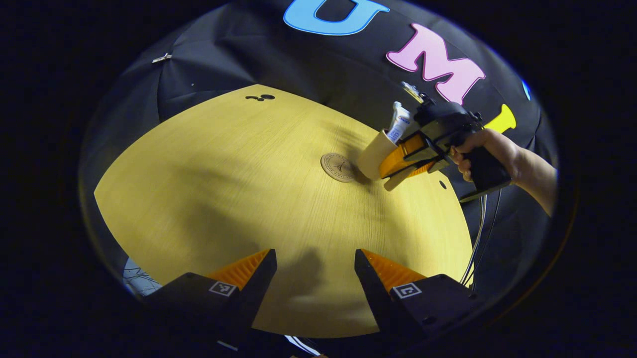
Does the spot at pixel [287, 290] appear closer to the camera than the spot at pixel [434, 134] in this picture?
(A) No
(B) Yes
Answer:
(B) Yes
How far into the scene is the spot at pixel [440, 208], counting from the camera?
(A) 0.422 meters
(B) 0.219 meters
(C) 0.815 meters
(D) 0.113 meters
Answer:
(A) 0.422 meters
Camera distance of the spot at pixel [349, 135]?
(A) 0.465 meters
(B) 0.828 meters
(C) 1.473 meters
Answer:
(A) 0.465 meters
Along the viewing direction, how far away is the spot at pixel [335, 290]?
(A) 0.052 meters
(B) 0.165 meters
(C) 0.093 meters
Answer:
(B) 0.165 meters
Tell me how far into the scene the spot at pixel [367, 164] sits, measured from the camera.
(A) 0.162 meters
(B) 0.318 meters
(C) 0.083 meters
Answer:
(B) 0.318 meters
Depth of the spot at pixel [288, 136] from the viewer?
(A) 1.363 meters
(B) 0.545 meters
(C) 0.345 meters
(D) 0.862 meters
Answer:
(C) 0.345 meters
